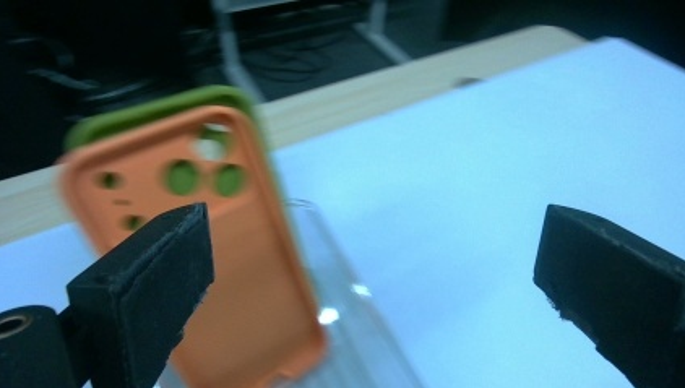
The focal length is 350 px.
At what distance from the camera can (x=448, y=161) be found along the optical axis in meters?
0.330

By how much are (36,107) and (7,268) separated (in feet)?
3.348

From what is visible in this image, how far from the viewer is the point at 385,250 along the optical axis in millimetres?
267

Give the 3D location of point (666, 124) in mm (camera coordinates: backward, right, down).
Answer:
(-376, 347, -75)

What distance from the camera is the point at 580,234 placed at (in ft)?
0.254

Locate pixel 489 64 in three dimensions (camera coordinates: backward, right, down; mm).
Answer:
(-477, 199, -176)

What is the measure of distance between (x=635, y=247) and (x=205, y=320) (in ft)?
0.582

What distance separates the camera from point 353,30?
1.887m

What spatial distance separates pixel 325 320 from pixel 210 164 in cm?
13.1

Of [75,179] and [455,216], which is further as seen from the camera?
[455,216]

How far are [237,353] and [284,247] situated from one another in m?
0.064

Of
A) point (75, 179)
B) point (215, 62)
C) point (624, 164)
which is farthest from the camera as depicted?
point (215, 62)

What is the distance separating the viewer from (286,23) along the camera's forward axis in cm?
190.1

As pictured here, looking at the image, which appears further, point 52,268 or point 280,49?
point 280,49

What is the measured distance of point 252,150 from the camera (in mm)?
164

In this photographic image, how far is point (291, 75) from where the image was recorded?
63.10 inches

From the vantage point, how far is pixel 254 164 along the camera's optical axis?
6.57 inches

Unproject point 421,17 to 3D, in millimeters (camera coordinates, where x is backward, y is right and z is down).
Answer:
(-2021, 451, -1018)

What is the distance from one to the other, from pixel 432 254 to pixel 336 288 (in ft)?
0.256

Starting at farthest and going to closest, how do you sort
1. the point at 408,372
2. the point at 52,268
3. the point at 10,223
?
the point at 10,223
the point at 52,268
the point at 408,372

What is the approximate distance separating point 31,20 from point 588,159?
5.044 feet

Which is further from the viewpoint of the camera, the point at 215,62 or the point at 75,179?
the point at 215,62

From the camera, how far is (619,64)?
0.450 m
